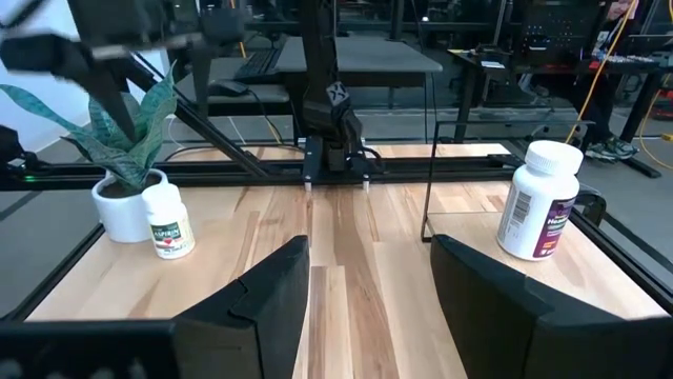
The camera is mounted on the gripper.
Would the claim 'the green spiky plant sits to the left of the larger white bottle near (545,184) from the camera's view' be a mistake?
no

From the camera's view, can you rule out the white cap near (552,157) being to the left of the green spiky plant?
yes

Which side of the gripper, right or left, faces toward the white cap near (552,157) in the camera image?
right

